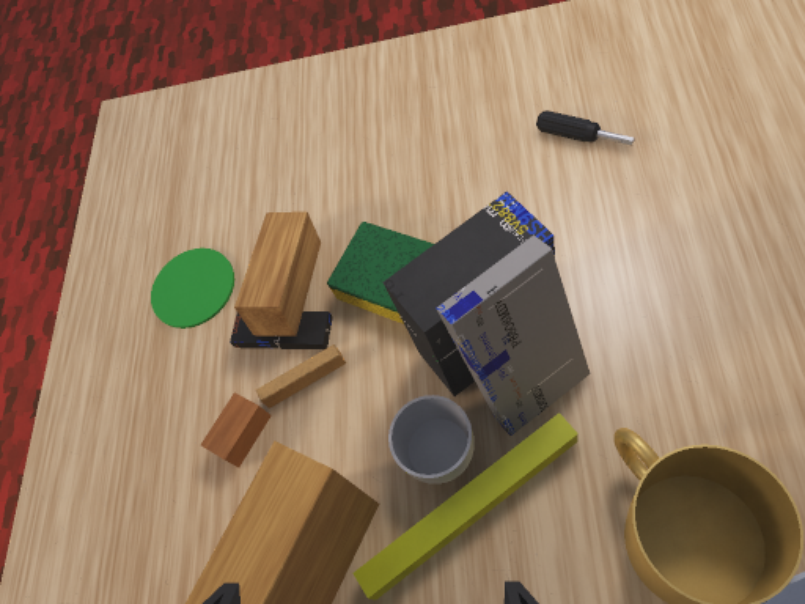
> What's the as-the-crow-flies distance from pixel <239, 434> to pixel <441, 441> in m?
0.162 metres
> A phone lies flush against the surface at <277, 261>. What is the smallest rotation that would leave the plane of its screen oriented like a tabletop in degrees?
9 degrees
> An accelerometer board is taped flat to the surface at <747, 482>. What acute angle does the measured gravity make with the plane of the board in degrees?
0 degrees
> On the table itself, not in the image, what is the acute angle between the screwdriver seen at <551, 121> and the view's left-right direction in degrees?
27 degrees
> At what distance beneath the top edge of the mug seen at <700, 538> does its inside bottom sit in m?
0.078 metres
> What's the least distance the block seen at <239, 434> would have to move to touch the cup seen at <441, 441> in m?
0.120 metres
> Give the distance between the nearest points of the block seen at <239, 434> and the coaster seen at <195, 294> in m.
0.097 metres
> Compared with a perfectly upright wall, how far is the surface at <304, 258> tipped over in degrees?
0 degrees
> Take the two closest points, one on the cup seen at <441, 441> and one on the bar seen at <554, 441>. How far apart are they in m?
0.009 metres
